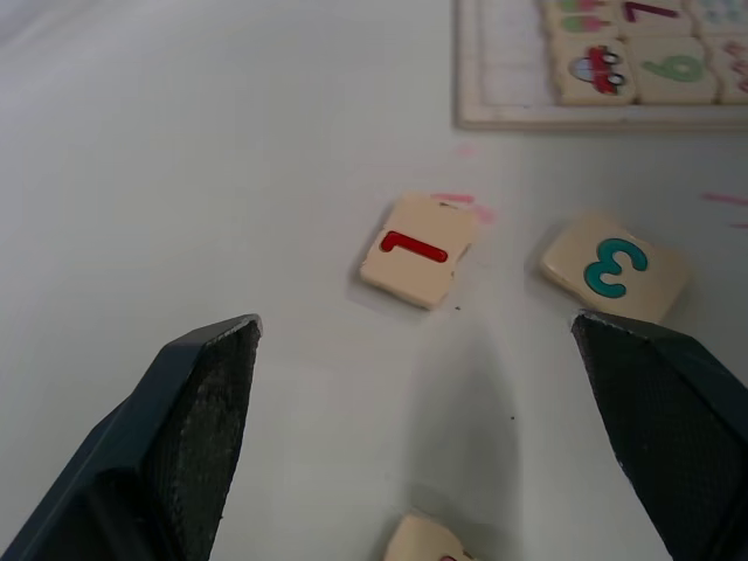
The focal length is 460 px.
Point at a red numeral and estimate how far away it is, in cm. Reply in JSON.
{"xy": [393, 239], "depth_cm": 14.5}
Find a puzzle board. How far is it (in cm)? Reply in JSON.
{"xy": [507, 90], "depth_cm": 17.8}
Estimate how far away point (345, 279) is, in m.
0.146
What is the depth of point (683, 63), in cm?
17.3
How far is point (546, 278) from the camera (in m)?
0.139
